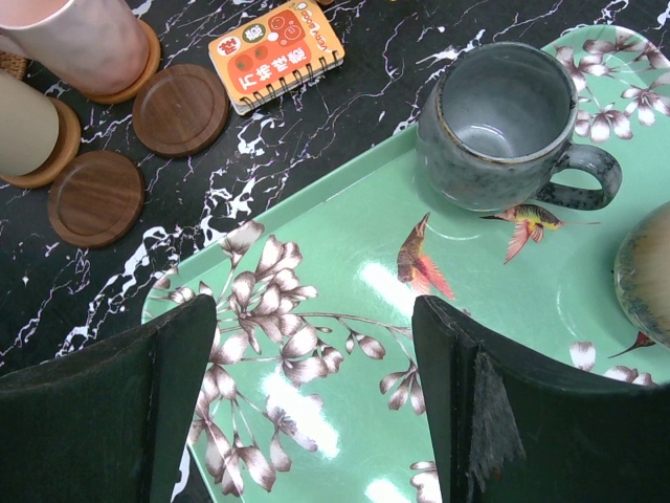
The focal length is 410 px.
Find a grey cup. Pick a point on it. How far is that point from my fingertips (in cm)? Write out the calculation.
Where the fingertips would meet: pixel (313, 302), depth ≈ 14.9 cm
Grey cup: pixel (492, 119), depth ≈ 30.8 cm
Forward = object depth − fingertip depth = 30.8 − 14.9 = 15.9 cm
Right of the fingertips ≈ 12.6 cm
Down from the fingertips ≈ -11.8 cm
Distance = √(forward² + right² + down²) = √(15.9² + 12.6² + (-11.8)²) = 23.5 cm
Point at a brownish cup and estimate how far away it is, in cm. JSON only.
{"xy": [645, 272], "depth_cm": 23.4}
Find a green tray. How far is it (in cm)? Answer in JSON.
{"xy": [503, 288], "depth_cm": 30.0}
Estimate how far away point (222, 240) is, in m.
0.320
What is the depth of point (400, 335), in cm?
30.3
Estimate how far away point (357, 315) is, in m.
0.310
